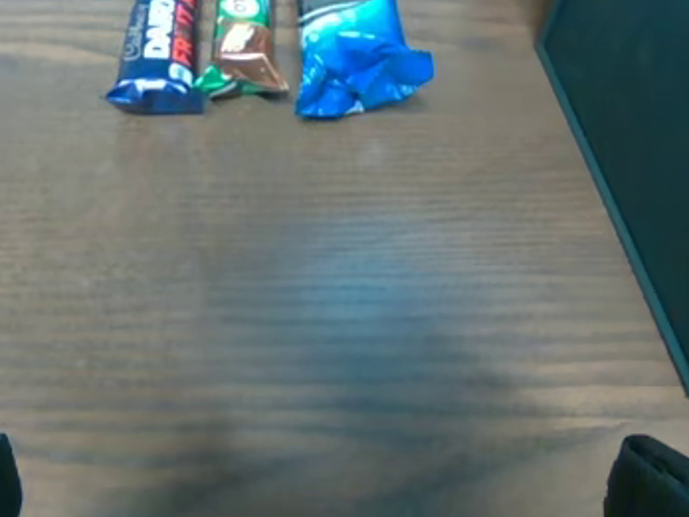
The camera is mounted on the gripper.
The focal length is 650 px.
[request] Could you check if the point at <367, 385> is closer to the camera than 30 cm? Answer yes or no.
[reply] yes
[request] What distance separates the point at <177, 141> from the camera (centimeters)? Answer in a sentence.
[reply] The camera is 26 cm from the point at <177, 141>.
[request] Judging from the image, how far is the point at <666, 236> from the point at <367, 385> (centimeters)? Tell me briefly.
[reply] Around 12 cm.
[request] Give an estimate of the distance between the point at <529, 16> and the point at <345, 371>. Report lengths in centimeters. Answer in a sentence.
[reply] I'd say 21 cm.
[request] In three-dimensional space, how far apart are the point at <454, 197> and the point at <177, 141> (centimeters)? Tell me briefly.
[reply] Estimated: 11 cm.
